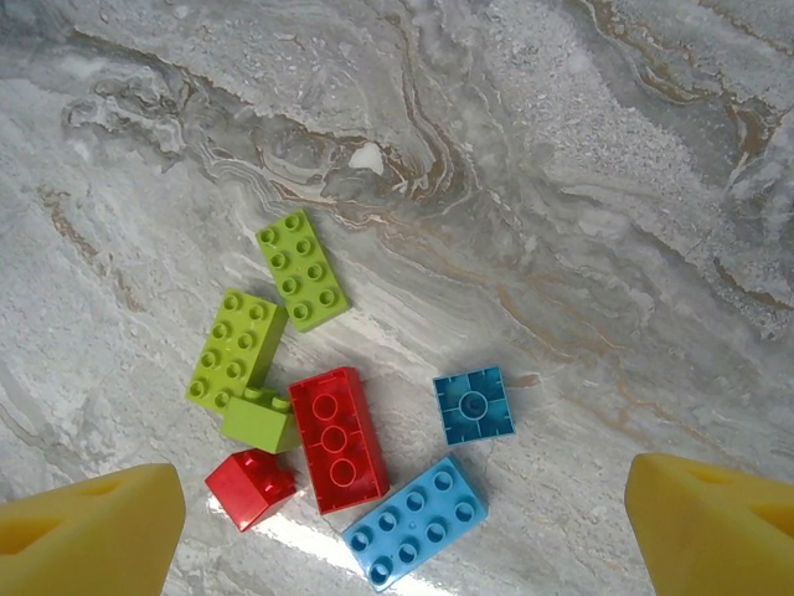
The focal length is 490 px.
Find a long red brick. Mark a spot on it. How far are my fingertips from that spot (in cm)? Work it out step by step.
Where the fingertips would meet: pixel (404, 482), depth ≈ 9.3 cm
Long red brick: pixel (338, 437), depth ≈ 23.9 cm
Ahead = object depth - fingertip depth = 23.9 - 9.3 = 14.6 cm
Right of the fingertips ≈ -3.1 cm
Down from the fingertips ≈ 3.3 cm
Distance = √(ahead² + right² + down²) = √(14.6² + (-3.1)² + 3.3²) = 15.3 cm
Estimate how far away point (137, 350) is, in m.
0.288
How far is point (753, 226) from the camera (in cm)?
23.3
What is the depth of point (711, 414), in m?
0.222
